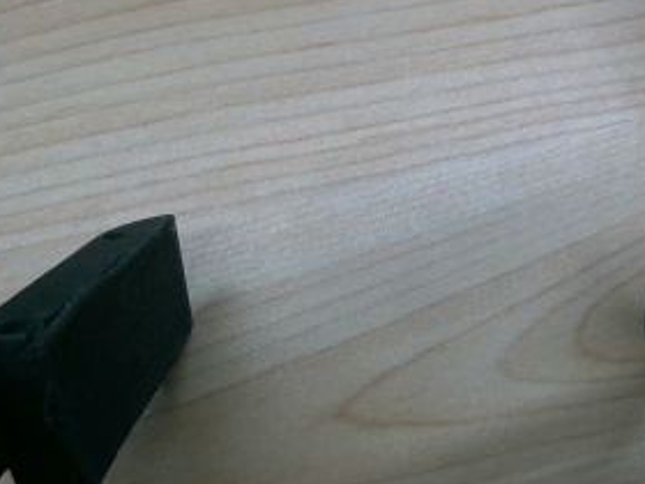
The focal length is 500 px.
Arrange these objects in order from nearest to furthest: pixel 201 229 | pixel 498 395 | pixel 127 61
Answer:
1. pixel 498 395
2. pixel 201 229
3. pixel 127 61

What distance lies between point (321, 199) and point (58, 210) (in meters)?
0.056

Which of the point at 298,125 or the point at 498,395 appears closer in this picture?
the point at 498,395

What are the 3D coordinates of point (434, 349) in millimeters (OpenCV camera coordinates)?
(21, 20, 93)

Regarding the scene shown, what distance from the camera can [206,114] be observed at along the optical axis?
0.121 meters

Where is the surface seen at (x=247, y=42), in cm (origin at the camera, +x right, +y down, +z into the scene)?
(-1.8, -5.0, 12.9)

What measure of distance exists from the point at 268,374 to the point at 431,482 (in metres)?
0.035

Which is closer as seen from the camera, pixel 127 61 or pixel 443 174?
pixel 443 174

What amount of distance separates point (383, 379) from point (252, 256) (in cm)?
3.6

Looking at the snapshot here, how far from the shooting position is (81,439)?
6.5cm

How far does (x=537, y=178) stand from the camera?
0.105m

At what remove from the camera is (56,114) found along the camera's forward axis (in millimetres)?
125

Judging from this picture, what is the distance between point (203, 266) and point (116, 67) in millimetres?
59

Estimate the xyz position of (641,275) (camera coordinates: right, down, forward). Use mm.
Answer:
(64, 7, 93)

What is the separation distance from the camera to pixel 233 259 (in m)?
0.105

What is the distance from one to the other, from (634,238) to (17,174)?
0.134 m

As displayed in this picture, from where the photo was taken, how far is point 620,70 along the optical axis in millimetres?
114

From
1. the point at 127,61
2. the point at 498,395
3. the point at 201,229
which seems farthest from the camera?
the point at 127,61

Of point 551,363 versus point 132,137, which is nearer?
point 551,363

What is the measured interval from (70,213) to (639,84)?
133 millimetres

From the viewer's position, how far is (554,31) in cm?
12.1

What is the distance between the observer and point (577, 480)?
80 millimetres

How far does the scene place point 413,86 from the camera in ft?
0.388
